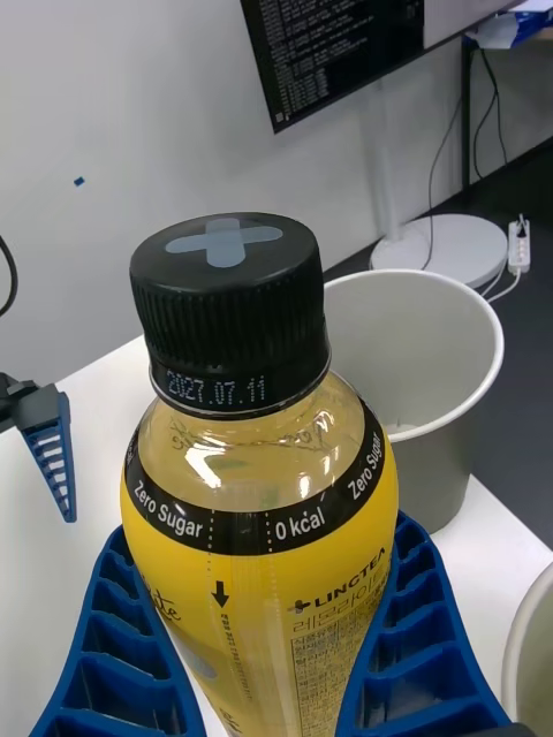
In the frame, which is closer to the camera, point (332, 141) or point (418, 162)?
point (332, 141)

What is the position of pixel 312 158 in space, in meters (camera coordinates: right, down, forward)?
(0.167, -0.859, 1.811)

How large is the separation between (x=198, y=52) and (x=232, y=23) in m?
0.14

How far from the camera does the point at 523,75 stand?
202.3 centimetres

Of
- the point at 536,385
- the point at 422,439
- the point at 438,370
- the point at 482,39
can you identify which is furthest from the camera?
the point at 482,39

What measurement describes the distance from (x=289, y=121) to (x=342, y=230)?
791 millimetres

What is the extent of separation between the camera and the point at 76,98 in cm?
134.9

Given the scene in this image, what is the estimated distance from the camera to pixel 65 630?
534mm

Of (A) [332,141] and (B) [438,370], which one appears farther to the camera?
(A) [332,141]

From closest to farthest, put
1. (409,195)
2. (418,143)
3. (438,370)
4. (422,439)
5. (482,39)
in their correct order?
1. (422,439)
2. (438,370)
3. (482,39)
4. (418,143)
5. (409,195)

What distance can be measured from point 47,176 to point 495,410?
62.57 inches

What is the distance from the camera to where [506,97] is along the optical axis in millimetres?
2042

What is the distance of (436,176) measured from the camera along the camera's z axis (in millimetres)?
2154

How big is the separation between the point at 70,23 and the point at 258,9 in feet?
1.76

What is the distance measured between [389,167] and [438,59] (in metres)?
0.44

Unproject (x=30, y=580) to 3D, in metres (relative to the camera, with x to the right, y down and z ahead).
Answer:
(-0.320, 0.278, 0.595)

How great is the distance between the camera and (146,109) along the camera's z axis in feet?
4.76

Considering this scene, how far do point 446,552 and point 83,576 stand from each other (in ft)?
1.46

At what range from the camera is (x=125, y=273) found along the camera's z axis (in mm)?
1701

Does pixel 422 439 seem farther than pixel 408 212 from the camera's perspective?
No

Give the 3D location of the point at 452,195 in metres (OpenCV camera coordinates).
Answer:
(0.916, -0.896, 2.276)

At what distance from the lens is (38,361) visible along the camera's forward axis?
171.1 cm

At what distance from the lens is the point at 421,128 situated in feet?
6.40
